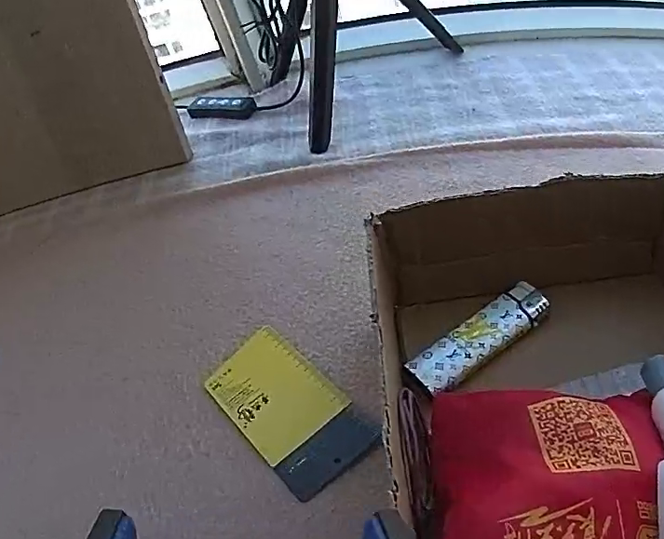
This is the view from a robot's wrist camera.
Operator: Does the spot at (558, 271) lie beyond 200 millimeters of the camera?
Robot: yes
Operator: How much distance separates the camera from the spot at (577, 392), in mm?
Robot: 246
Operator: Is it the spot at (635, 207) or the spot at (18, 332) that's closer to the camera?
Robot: spot at (635, 207)
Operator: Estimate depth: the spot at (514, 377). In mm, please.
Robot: 260
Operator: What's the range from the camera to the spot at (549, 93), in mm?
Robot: 443
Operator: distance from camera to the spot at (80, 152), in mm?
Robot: 460
